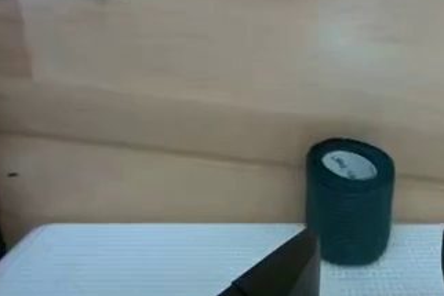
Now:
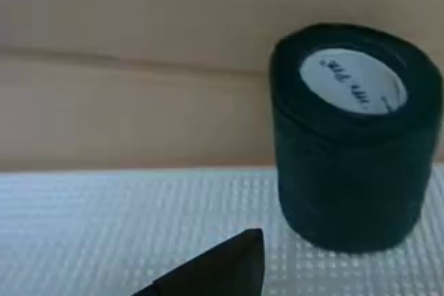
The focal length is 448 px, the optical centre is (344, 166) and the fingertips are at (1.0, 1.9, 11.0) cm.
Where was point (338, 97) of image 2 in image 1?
[341, 172]
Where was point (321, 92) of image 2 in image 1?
[333, 170]
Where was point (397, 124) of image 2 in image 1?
[373, 183]
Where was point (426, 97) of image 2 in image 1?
[387, 171]
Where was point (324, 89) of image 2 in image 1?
[334, 169]
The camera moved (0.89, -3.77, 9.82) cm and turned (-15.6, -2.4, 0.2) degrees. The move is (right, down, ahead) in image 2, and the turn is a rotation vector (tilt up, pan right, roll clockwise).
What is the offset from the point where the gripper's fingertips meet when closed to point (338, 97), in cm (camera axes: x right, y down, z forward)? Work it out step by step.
Same point in image 1: (341, 172)
Lens distortion: small
Without the rotation = (341, 172) rotated by (15.6, 2.4, -0.2) degrees = (360, 47)
Shift in y = 47 - 97 = -50 px
Pixels from centre = 47 - 166 = -119 px
Depth = (focal length · move down - pixels from centre · move ahead) / shift = (448 · (-3.77) - (-119) · 9.82) / (-50) = (-1688.96 - (-1168.58)) / (-50) = -520.38 / (-50) = 10.4 cm
Right of the camera = (x - centre x) · depth / focal length = (338 - 344) · 10.4 / 448 = -0.1 cm
Down from the camera = (y - centre y) · depth / focal length = (97 - 166) · 10.4 / 448 = -1.6 cm
From the fingertips = (right, down, depth) - fingertips = (-0.1, -1.6, 10.4) - (1.0, 1.9, 11.0) = (-1.1, -3.5, -0.6) cm
If I closed now, would that point be between the fingertips? no
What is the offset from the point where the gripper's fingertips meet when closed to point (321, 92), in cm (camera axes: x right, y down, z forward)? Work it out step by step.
Same point in image 1: (333, 170)
Lens distortion: small
Without the rotation = (333, 170) rotated by (15.6, 2.4, -0.2) degrees = (352, 45)
Shift in y = 45 - 92 = -47 px
Pixels from centre = 45 - 166 = -121 px
Depth = (focal length · move down - pixels from centre · move ahead) / shift = (448 · (-3.77) - (-121) · 9.82) / (-47) = (-1688.96 - (-1188.22)) / (-47) = -500.74 / (-47) = 10.7 cm
Right of the camera = (x - centre x) · depth / focal length = (321 - 344) · 10.7 / 448 = -0.5 cm
Down from the camera = (y - centre y) · depth / focal length = (92 - 166) · 10.7 / 448 = -1.8 cm
From the fingertips = (right, down, depth) - fingertips = (-0.5, -1.8, 10.7) - (1.0, 1.9, 11.0) = (-1.5, -3.7, -0.3) cm
If I closed now, would that point be between the fingertips? no
